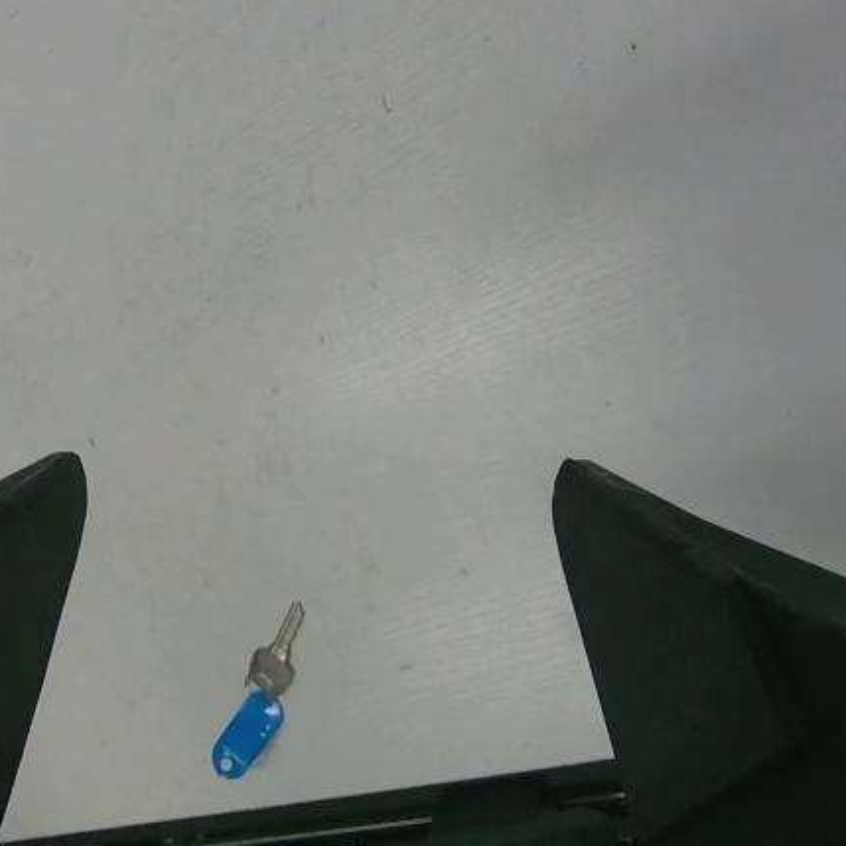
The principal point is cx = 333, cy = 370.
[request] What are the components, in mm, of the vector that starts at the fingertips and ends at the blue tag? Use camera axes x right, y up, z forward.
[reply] [-38, -166, 255]
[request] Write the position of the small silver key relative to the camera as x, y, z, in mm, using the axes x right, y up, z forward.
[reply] [-33, -161, 405]
